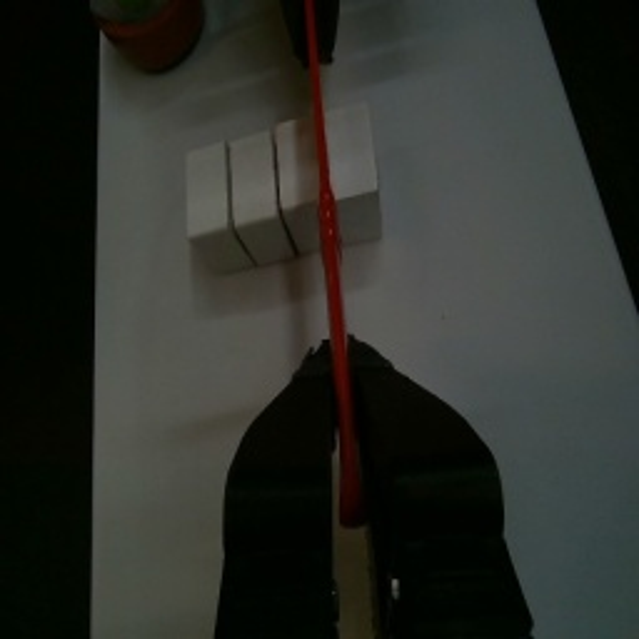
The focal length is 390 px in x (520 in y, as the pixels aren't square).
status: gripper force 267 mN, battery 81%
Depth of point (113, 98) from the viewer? 27.5 cm.
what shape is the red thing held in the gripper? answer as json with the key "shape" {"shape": "long and thin"}
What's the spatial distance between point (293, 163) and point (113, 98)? 16.8 cm.
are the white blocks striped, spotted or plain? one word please plain
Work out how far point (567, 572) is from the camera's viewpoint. 16.7 cm.
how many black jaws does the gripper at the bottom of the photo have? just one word two
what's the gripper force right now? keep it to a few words 267 mN
